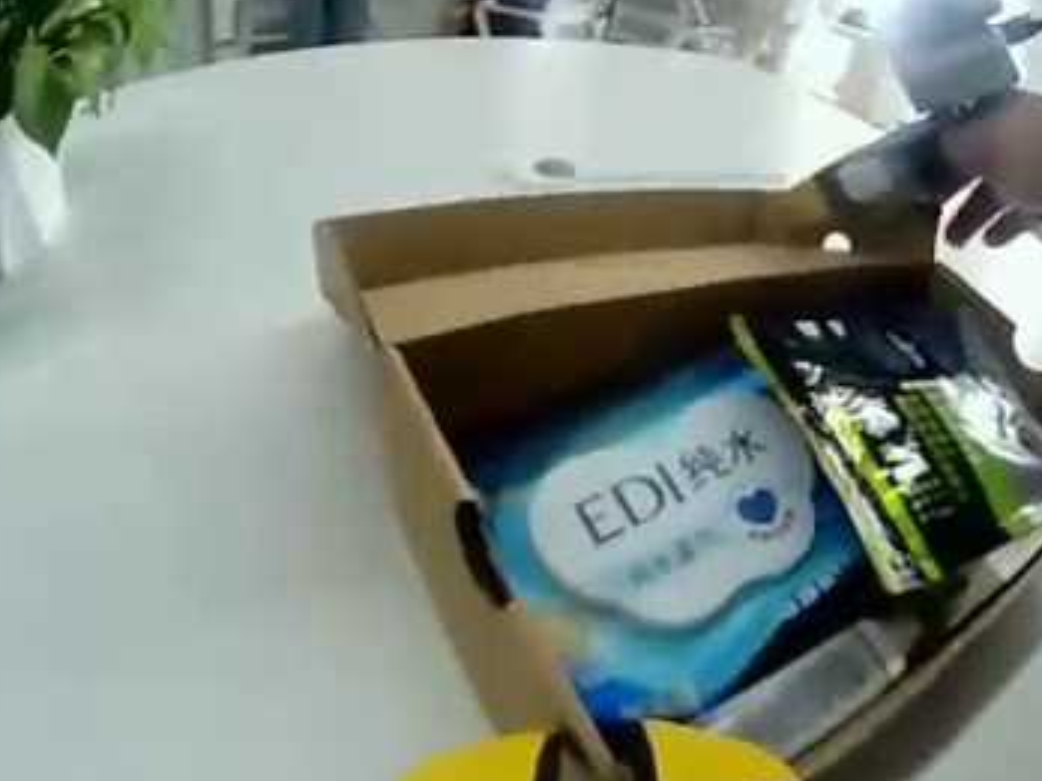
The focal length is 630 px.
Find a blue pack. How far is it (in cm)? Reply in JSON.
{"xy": [672, 522], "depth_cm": 21.5}
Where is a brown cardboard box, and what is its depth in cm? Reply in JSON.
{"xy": [558, 327], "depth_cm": 20.8}
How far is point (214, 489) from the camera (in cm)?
23.4
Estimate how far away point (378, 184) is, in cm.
44.0
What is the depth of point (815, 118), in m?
0.86
